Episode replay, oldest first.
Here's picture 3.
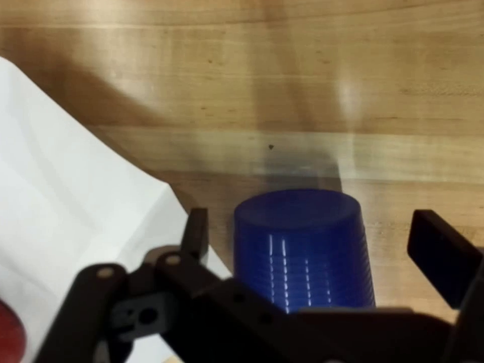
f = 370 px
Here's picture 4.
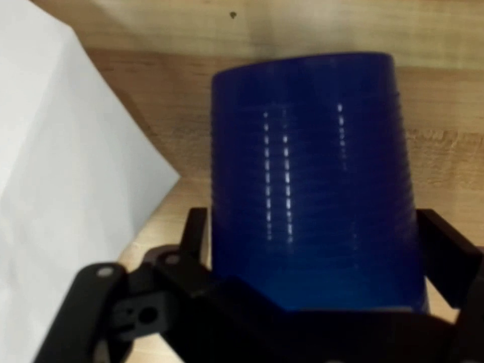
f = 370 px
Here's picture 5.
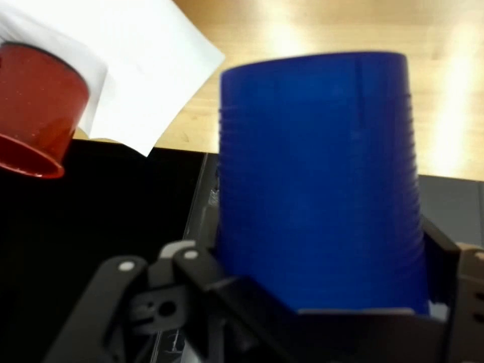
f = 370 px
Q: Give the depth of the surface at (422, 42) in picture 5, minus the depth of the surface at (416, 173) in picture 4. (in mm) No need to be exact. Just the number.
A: 37
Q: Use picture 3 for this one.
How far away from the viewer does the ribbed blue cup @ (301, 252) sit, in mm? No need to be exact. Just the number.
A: 159
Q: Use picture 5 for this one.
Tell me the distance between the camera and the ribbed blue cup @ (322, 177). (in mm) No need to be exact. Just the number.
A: 106
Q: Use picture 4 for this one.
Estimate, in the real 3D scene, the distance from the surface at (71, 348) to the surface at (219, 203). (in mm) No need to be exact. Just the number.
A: 70
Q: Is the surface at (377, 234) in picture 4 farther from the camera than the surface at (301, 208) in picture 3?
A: no
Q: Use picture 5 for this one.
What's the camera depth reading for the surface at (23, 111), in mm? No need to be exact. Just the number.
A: 273
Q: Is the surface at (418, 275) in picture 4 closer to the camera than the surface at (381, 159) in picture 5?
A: no
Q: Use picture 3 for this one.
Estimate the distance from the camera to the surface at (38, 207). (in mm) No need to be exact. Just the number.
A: 236
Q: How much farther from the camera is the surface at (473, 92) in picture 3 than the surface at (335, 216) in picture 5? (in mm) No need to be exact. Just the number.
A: 83
